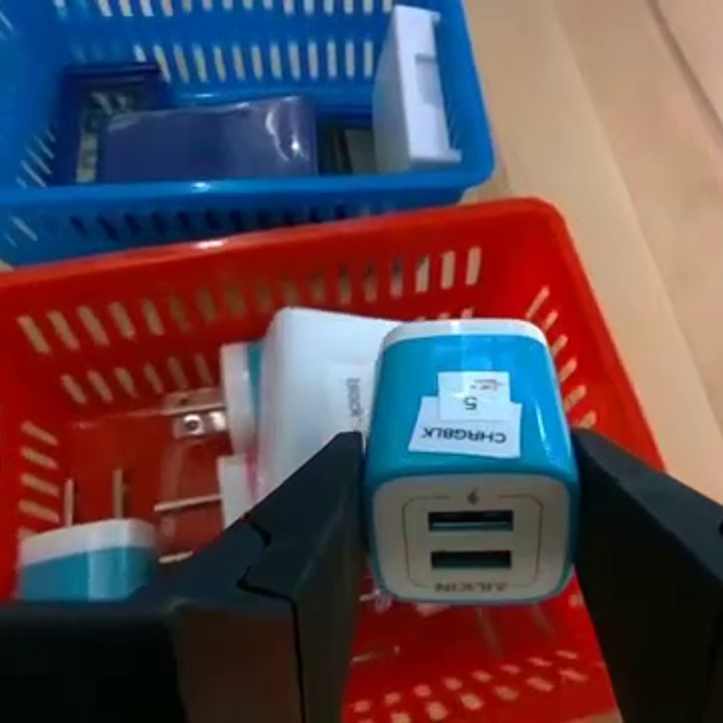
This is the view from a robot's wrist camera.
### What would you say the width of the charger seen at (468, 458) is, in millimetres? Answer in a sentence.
A grasp on the charger seen at (468, 458) requires a jaw opening of about 28 millimetres.

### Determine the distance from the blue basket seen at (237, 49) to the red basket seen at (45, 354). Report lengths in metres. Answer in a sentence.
The distance separating the blue basket seen at (237, 49) and the red basket seen at (45, 354) is roughly 0.136 metres.

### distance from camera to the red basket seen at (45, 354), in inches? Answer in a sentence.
The z-distance from the camera to the red basket seen at (45, 354) is 6.6 inches.

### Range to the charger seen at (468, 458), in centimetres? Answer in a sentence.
The estimated depth of the charger seen at (468, 458) from the camera is 8.9 centimetres.

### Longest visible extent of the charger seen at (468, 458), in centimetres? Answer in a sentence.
A ruler laid along the charger seen at (468, 458) would read about 4.4 centimetres.

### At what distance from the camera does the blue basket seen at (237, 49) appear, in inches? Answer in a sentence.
The camera sees the blue basket seen at (237, 49) at a depth of 9.4 inches.

